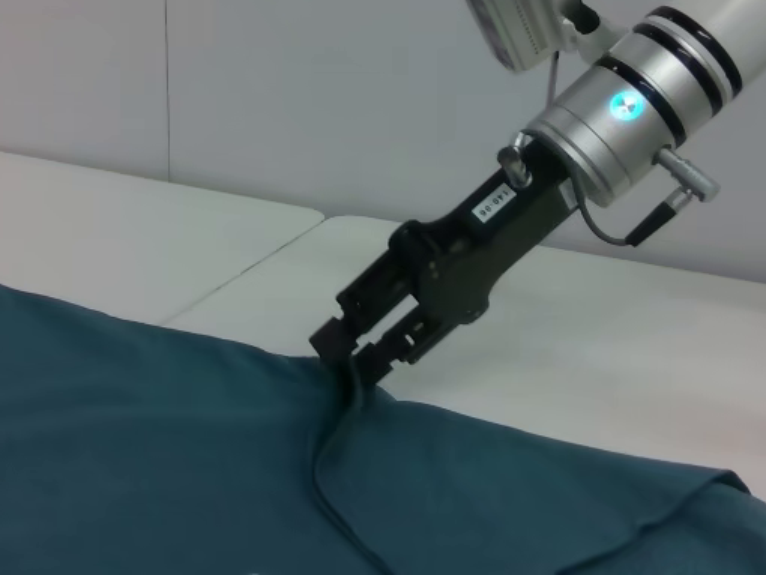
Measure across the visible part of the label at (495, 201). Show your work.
True span ≈ 2.3 cm
Edge pixels: (478, 217), (511, 188)
Apparent span = √((511 − 478)² + (217 − 188)²) = 44 px
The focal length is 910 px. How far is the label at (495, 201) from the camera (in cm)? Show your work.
Distance from the camera = focal length × true span / apparent span = 910 × 2.3 / 44 = 47.6 cm
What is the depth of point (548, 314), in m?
0.674
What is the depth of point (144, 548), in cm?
40.5
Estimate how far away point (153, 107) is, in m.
0.967
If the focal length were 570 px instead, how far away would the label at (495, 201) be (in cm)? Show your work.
Distance from the camera = focal length × true span / apparent span = 570 × 2.3 / 44 = 29.8 cm
